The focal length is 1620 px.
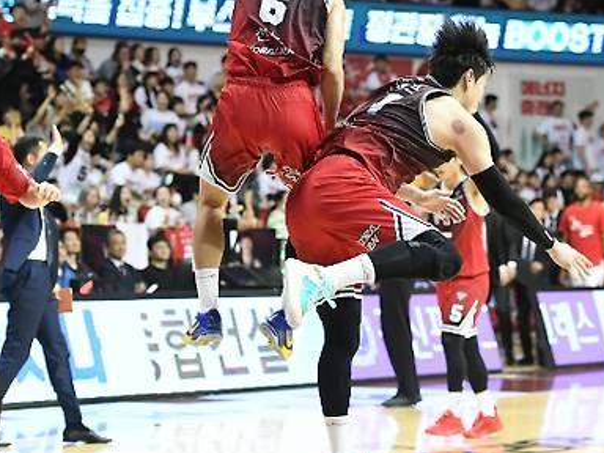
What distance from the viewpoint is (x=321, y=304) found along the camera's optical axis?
320 inches

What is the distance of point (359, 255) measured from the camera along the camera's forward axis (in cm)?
795

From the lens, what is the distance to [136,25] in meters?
25.0

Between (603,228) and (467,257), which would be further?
(603,228)

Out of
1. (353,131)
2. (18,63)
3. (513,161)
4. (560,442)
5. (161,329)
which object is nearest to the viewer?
(353,131)

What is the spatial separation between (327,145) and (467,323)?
4.25 m

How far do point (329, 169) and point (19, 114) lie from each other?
11697 millimetres

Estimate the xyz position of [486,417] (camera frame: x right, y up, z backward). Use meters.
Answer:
(1.36, -1.40, -11.92)

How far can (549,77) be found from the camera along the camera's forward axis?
97.9 feet

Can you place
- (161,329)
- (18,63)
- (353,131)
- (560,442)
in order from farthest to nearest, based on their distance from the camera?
1. (18,63)
2. (161,329)
3. (560,442)
4. (353,131)

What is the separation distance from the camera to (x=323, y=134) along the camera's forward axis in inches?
329

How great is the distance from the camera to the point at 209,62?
2647 centimetres

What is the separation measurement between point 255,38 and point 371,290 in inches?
373

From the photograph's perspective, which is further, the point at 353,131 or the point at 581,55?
the point at 581,55

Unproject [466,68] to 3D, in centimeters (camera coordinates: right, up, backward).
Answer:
(89, 86, -880)

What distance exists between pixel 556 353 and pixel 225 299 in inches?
198

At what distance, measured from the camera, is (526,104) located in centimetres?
2960

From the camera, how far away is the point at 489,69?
8.93 meters

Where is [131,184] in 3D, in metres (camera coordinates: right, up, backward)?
(-2.15, 0.52, -20.43)

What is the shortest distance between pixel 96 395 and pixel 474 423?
4102mm

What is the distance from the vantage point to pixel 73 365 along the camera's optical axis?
47.2ft

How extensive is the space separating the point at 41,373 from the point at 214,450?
3.77 metres

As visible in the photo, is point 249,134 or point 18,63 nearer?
point 249,134
